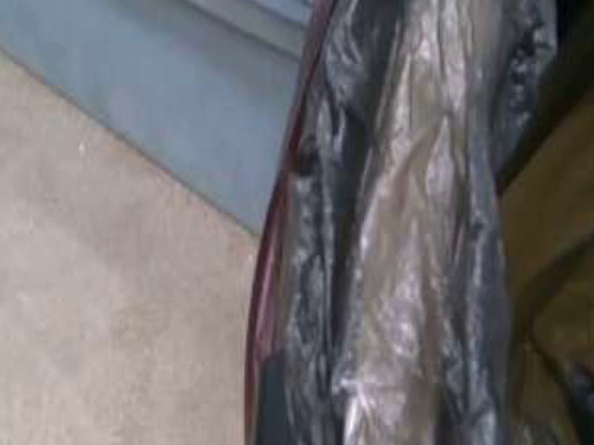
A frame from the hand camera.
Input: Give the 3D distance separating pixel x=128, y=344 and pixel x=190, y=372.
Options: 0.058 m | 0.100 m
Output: 0.058 m
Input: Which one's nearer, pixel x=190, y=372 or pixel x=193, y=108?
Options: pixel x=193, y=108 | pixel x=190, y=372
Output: pixel x=190, y=372
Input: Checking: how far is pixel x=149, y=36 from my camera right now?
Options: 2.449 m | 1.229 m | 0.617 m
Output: 0.617 m
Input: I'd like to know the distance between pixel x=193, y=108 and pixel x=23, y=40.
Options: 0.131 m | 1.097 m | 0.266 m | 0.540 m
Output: 0.266 m
